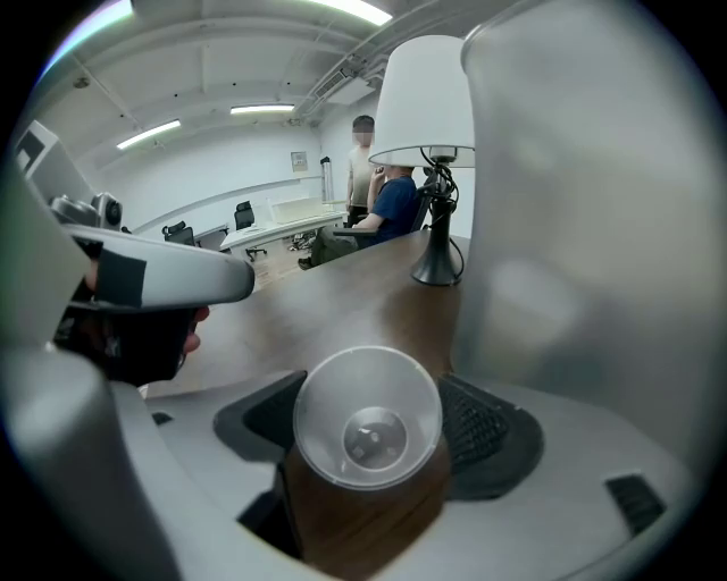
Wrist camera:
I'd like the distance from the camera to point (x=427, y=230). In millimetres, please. 583
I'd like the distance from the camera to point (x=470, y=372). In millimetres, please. 117
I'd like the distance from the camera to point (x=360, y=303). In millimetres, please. 256
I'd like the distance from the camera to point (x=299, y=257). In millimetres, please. 2648
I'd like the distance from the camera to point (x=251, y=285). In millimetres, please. 86
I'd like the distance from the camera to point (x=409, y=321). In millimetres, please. 216
